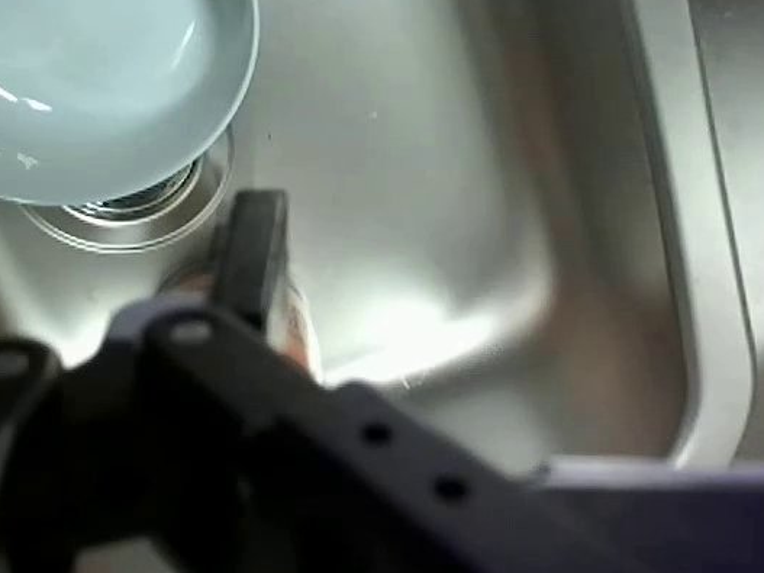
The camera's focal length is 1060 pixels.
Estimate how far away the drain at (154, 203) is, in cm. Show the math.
Actual size ≈ 9.6 cm
Opposite edges: (59, 239), (226, 176)
Apparent size = √((226 − 59)² + (239 − 176)²) = 178 px
Depth = focal length × actual size ÷ apparent size = 1060 × 9.6 ÷ 178 = 57.2 cm
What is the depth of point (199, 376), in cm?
10.9
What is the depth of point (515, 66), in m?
0.57
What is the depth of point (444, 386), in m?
0.63
